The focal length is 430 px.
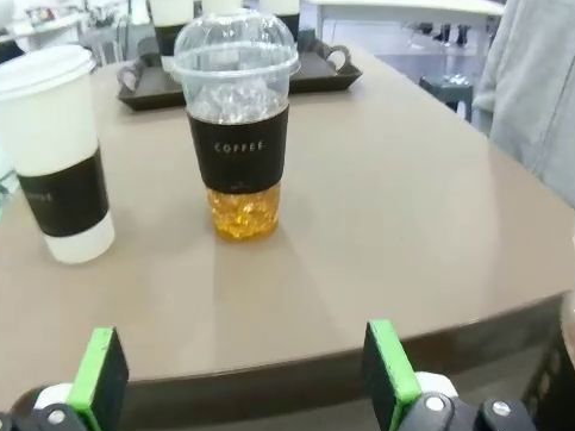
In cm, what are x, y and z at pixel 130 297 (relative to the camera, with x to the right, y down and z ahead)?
(-11.7, 6.1, 30.3)

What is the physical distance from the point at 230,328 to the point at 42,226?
6.96 inches

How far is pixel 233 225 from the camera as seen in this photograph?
345 mm

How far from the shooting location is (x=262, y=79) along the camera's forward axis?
26.6cm

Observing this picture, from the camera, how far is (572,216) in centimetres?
37.0

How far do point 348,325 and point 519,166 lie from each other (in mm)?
321

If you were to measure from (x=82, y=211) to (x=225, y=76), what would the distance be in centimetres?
15.8

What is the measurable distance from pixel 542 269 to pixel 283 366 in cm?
23.4

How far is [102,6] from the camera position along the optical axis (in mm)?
2266

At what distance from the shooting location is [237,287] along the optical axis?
0.312 meters

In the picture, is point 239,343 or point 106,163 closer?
point 239,343

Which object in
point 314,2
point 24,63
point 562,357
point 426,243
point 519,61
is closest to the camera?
point 562,357

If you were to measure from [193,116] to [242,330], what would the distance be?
15.1cm

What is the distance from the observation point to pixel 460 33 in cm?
470.3

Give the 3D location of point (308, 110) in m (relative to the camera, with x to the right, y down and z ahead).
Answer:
(0.030, -0.148, 0.596)

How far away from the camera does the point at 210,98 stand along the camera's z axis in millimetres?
274

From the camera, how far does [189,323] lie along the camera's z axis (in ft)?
0.928

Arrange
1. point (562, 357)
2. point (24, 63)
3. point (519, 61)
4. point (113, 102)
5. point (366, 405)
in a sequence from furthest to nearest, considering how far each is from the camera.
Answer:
point (113, 102) > point (519, 61) > point (24, 63) > point (366, 405) > point (562, 357)

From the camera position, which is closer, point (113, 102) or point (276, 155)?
point (276, 155)

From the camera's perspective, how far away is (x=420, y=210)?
0.386 metres

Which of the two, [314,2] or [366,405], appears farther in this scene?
[314,2]

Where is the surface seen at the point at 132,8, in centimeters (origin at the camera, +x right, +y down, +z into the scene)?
(-85.5, -112.9, 207.9)

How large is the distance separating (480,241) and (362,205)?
113mm
